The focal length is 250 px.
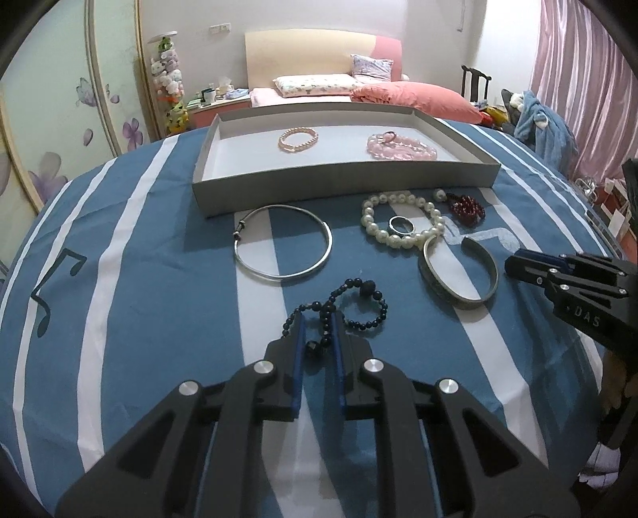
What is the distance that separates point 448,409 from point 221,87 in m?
2.22

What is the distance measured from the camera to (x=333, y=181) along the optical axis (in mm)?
190

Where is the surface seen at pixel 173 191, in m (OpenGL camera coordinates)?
(-0.149, 0.071, -0.215)

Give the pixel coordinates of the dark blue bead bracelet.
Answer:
(351, 303)

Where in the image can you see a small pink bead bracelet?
(298, 140)

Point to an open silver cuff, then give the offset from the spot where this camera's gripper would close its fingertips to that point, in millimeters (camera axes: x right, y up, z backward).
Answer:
(459, 275), offset (102, 23, -26)

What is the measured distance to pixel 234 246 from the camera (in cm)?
16.6

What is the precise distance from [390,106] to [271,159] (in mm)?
240

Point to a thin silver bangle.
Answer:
(283,243)

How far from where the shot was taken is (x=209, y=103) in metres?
1.47

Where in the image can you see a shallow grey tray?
(343, 181)

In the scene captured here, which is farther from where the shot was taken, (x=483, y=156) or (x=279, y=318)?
(x=483, y=156)

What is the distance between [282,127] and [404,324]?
30.7 cm

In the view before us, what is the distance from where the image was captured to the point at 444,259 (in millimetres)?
166

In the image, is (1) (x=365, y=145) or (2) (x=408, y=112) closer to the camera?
(1) (x=365, y=145)

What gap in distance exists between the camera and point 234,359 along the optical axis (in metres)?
0.12

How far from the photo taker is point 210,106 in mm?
1438

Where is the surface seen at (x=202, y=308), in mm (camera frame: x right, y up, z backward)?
(-70, -29, -135)

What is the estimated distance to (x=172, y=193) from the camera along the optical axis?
0.21m

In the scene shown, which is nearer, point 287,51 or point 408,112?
point 408,112

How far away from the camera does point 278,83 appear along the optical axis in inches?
60.31

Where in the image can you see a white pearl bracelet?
[403, 219]

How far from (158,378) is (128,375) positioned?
2.4 centimetres
